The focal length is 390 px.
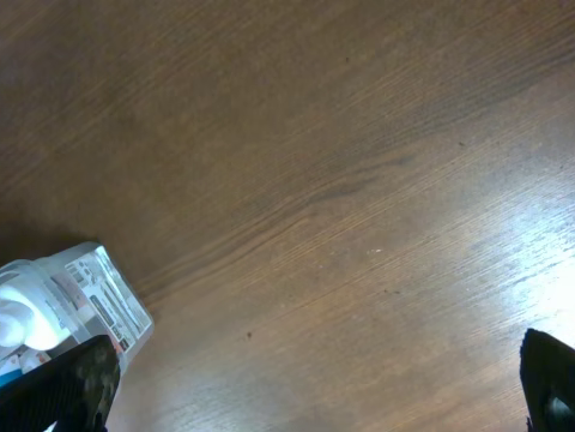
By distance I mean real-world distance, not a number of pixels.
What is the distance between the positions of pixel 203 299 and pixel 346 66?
258mm

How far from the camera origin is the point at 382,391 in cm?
39.4

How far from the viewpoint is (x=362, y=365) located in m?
0.390

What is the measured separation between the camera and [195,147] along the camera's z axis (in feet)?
1.176

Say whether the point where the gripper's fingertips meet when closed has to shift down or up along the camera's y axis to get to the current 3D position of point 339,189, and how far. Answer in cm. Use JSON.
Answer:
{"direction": "up", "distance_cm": 5.9}

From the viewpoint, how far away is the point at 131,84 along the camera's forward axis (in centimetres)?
35.3

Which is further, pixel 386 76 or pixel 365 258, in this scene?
pixel 365 258

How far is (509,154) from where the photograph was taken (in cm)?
32.6

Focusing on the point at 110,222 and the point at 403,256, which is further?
the point at 110,222

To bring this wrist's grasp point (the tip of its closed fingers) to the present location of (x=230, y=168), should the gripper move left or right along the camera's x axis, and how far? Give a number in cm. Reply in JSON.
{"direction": "left", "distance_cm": 5.6}

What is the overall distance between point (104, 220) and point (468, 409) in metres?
0.412

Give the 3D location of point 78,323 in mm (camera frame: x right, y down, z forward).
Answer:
(-168, 87, 320)

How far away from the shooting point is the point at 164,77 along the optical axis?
34.8 centimetres

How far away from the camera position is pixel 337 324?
38.2 cm

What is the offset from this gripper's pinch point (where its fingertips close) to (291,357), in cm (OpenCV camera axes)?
(0.1, 10.9, 30.2)

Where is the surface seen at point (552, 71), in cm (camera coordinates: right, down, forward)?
(21.8, -11.9, 30.7)

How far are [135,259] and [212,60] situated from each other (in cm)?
20.5

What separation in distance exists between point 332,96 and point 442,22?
0.106 m

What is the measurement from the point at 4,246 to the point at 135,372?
188 mm

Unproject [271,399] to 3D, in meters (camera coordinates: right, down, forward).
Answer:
(-0.017, 0.193, 0.412)

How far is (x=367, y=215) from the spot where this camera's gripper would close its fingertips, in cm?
27.0

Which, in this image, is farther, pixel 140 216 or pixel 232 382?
pixel 232 382

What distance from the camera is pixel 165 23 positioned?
1.106 feet

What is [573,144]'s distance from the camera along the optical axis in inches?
12.50

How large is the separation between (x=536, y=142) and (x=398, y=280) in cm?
17.0

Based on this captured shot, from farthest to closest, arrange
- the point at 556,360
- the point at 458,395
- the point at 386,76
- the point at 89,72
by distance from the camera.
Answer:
the point at 458,395 > the point at 89,72 > the point at 386,76 > the point at 556,360

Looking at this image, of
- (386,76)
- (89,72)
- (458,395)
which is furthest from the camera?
(458,395)
